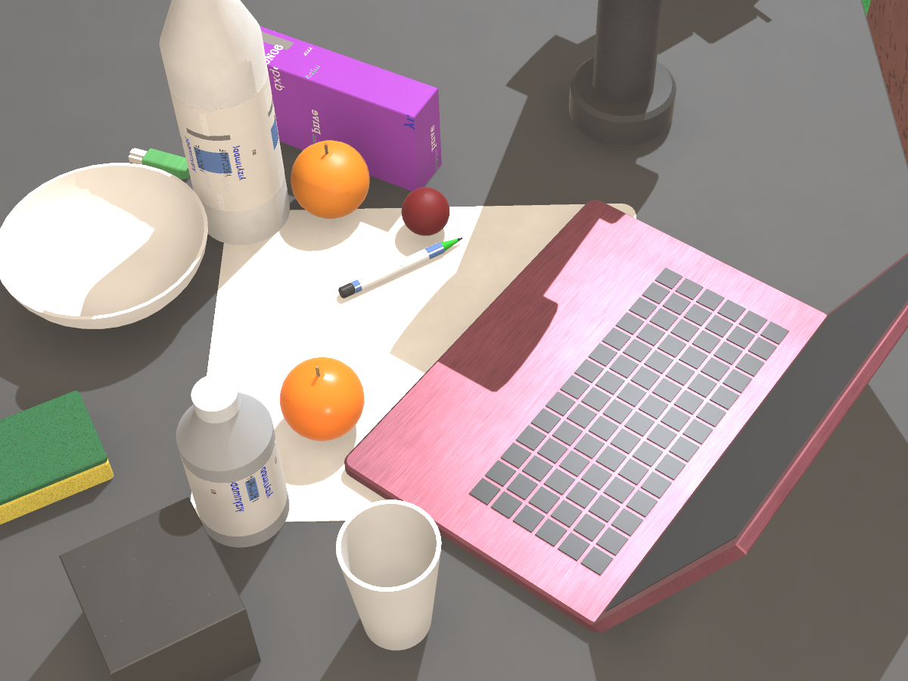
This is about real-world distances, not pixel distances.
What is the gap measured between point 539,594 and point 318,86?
0.469 metres

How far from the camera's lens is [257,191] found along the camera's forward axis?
1.143m

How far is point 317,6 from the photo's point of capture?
1.377m

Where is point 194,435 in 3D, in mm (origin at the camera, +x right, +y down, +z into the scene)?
(-168, 62, 926)

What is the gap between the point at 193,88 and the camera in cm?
105.2

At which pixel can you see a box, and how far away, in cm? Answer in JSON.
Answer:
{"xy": [354, 109], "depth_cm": 117.6}

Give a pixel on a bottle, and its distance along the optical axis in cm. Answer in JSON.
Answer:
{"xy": [232, 464], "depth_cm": 92.6}

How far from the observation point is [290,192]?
1221 mm

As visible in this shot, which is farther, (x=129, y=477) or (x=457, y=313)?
(x=457, y=313)

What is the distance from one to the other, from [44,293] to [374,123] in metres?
0.300

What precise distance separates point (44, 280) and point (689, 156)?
0.553m

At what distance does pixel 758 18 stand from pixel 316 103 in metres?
0.445

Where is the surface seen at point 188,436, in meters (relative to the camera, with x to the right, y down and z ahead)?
(-0.173, 0.063, 0.930)

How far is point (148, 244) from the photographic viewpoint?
46.45 inches

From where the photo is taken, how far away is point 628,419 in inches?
41.28

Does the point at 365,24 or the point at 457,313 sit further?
the point at 365,24

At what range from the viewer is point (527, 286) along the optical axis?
3.711ft

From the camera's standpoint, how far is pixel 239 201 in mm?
1143

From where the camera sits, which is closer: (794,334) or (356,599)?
(356,599)
